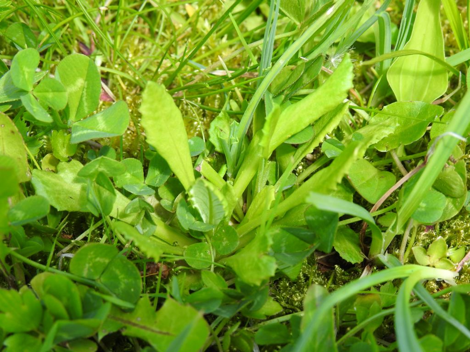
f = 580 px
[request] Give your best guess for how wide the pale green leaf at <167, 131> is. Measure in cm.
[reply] 1.2 cm.
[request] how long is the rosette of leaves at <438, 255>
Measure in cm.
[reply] 1.8 cm.
